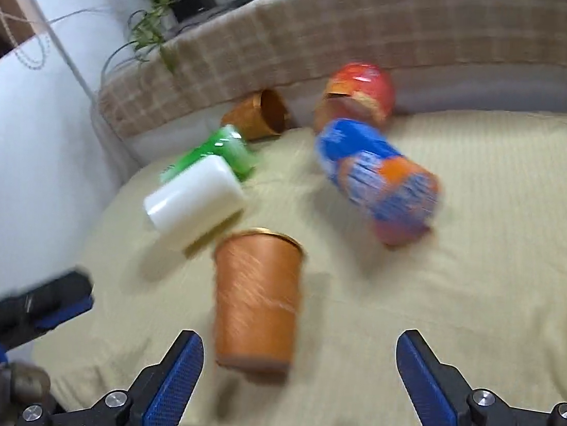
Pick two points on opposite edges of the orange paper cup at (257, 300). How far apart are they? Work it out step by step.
Real span ≈ 5.5 cm
Endpoints: (215, 300), (300, 300)
Apparent span = 300 − 215 = 85 px
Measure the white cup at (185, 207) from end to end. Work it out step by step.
Real span ≈ 9.4 cm
Endpoints: (156, 228), (234, 174)
Apparent span = √((234 − 156)² + (228 − 174)²) = 95 px
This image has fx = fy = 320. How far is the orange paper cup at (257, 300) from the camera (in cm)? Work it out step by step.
Depth = focal length × real span / apparent span = 320 × 5.5 / 85 = 20.7 cm
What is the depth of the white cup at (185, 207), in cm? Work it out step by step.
Depth = focal length × real span / apparent span = 320 × 9.4 / 95 = 31.7 cm
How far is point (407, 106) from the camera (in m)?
0.368
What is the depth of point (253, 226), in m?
0.324
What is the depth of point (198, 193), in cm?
30.0
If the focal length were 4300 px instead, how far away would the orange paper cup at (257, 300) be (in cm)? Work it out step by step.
Depth = focal length × real span / apparent span = 4300 × 5.5 / 85 = 278.2 cm
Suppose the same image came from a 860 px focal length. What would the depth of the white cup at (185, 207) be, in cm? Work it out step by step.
Depth = focal length × real span / apparent span = 860 × 9.4 / 95 = 85.1 cm
